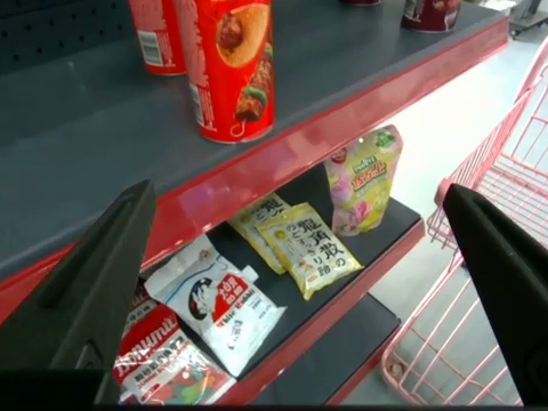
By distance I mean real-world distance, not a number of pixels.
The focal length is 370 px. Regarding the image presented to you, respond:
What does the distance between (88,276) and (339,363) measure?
96.5 cm

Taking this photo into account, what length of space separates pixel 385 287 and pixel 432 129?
1.102m

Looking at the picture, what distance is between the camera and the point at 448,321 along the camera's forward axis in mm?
1133

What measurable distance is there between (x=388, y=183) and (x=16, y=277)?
2.123 ft

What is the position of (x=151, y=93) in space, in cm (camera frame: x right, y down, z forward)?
(-12.0, -11.1, 37.6)

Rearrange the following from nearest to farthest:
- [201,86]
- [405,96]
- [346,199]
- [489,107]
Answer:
[201,86] → [405,96] → [346,199] → [489,107]

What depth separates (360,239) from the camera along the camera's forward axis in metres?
0.754

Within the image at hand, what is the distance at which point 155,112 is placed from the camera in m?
0.347

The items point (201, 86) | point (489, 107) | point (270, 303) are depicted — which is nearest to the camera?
point (201, 86)

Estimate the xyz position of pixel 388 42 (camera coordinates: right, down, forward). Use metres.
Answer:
(0.134, -0.189, 0.440)

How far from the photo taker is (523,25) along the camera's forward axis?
2.726m

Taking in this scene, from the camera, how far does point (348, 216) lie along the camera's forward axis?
730mm

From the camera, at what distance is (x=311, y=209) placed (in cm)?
78.8

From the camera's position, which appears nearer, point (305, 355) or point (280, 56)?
point (280, 56)

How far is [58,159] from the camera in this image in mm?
303

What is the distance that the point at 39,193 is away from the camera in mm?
273

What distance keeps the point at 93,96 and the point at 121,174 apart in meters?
0.142

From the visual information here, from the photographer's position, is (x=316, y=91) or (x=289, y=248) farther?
(x=289, y=248)

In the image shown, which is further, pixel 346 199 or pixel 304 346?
pixel 346 199

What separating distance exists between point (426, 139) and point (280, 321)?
1.550m

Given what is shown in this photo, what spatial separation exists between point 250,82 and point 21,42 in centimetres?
30.6

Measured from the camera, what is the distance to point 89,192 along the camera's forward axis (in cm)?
26.9

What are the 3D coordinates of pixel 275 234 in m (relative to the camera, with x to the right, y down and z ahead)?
(0.006, 0.057, 0.733)
